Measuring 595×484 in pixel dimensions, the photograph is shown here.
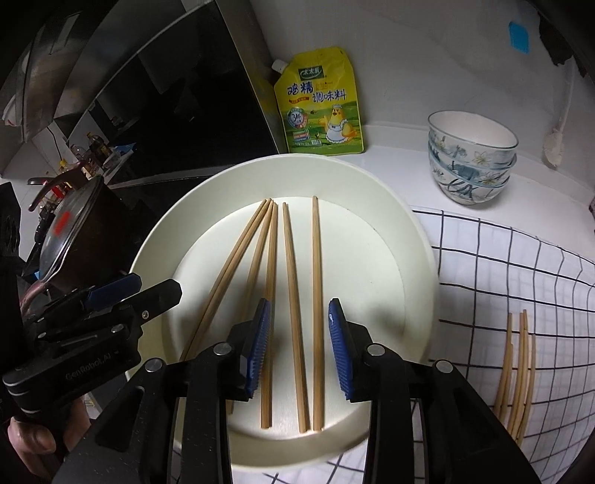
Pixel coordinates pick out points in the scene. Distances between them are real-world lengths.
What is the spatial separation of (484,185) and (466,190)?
0.080ft

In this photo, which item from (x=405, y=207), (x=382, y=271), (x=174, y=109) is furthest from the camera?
(x=174, y=109)

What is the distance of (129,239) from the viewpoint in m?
0.271

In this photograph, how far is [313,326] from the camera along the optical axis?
18.8cm

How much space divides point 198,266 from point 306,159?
17.3 cm

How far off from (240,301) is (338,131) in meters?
0.275

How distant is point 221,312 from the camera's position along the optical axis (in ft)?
0.705

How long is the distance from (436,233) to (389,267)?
0.250ft

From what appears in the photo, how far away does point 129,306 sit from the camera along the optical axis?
0.100 meters

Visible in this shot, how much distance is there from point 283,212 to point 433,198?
192 mm

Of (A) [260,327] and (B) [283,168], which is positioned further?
(B) [283,168]

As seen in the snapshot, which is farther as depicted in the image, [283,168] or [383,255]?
[283,168]

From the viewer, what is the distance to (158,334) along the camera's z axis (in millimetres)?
211

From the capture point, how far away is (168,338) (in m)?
0.212

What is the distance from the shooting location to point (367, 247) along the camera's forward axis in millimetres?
214

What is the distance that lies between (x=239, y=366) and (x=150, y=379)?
0.108 ft

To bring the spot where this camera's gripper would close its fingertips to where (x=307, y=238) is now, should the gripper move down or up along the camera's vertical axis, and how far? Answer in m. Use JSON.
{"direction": "up", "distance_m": 0.052}

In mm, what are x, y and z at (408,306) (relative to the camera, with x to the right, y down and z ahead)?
(88, 43, 167)

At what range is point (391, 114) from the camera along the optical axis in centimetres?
28.2

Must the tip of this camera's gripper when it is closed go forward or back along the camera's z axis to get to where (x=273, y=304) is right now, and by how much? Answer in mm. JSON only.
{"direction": "forward", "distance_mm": 77}

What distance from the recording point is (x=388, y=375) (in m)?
0.062

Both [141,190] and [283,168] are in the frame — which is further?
[141,190]

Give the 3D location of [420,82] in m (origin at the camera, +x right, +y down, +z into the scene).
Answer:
(0.170, -0.239, 0.218)

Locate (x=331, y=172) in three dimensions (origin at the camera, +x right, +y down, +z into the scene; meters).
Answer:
(0.033, -0.082, 0.218)

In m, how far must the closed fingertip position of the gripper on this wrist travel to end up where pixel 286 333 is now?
0.071

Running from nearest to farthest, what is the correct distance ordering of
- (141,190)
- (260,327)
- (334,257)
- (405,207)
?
(260,327), (405,207), (334,257), (141,190)

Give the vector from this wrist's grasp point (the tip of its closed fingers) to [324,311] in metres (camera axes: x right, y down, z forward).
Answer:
(0.021, 0.013, 0.064)
